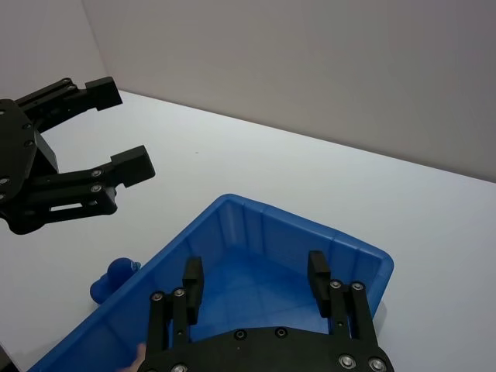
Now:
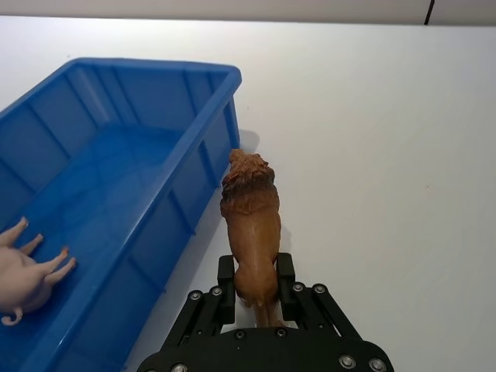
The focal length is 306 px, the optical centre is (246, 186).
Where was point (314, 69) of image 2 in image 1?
[440, 230]
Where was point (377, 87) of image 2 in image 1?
out of view
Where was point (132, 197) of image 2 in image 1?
hidden
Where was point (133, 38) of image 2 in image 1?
[255, 144]
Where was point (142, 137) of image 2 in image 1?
[267, 273]
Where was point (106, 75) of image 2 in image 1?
[251, 215]
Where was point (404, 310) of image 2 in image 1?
out of view
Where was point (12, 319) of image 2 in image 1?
out of view
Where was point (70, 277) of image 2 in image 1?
out of view
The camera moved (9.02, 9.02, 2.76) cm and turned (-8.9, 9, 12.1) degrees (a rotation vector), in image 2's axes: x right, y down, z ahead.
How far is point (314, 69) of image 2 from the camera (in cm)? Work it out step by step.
Match in image 1: (440, 230)
Lens distortion: small
Without the rotation = (440, 230) rotated by (8.9, -9, -12.1) degrees = (378, 147)
Shift in y = 147 - 69 = 78 px
Pixels from centre = 147 - 186 = -39 px
Depth = (focal length * move down - pixels from centre * move ahead) / shift = (306 * 9.02 - (-39) * 2.76) / 78 = (2760.12 - (-107.64)) / 78 = 2867.76 / 78 = 36.8 cm
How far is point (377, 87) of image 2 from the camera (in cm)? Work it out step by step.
Match in image 1: out of view, so can't triangulate
Estimated depth ~ 32.4 cm
